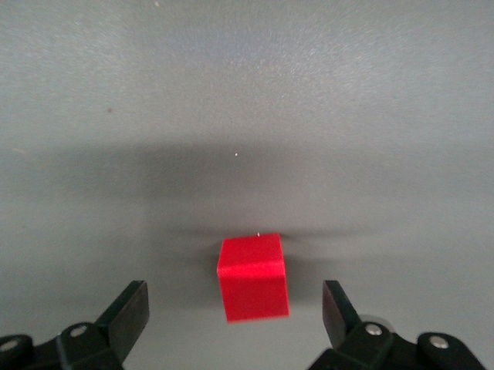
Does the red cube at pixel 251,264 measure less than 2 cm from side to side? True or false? False
